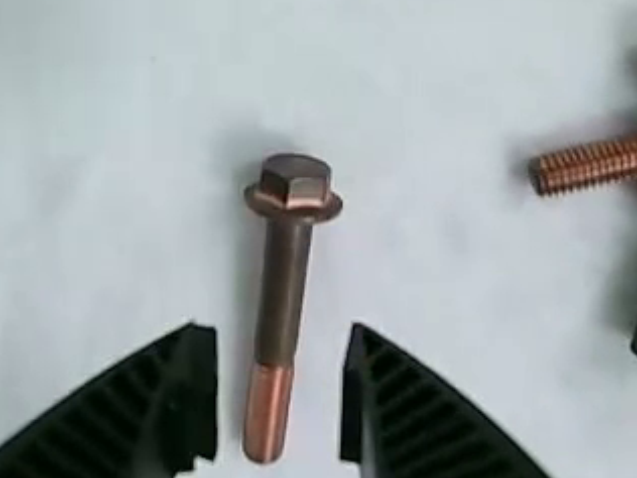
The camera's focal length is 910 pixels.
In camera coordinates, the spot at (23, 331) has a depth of 20.9 cm.
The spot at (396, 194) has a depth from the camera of 20.0 cm.
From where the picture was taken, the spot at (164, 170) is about 19.7 cm away.
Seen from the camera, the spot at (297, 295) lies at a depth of 19.6 cm.
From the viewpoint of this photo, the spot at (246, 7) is 18.6 cm away.
